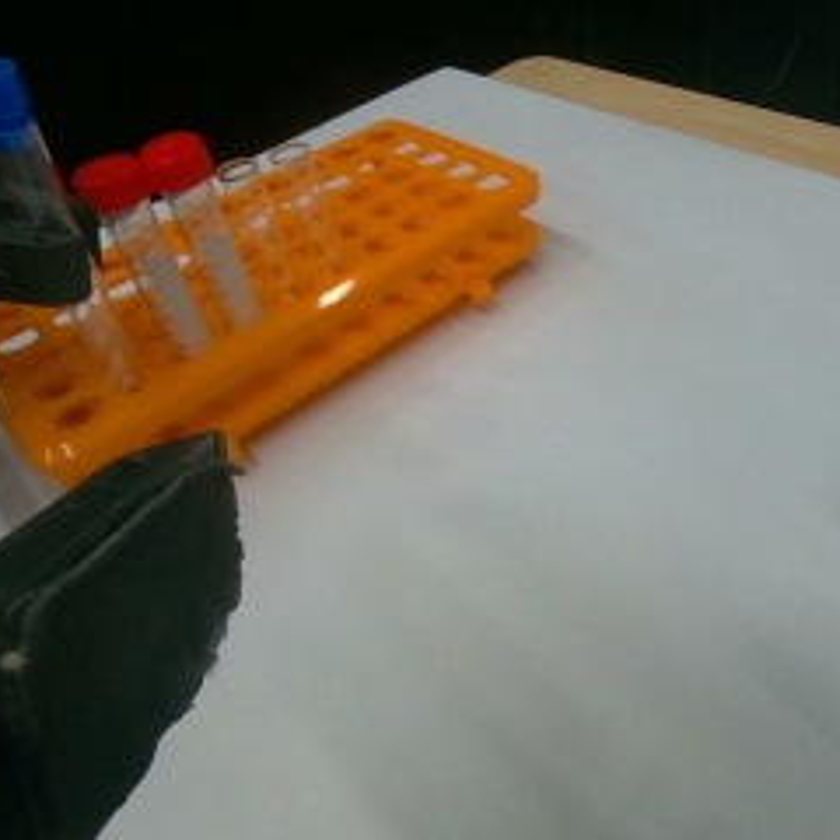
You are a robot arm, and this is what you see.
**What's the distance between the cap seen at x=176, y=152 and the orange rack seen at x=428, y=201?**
0.128 m

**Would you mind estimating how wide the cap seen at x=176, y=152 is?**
0.020 m

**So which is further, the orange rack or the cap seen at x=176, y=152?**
the orange rack

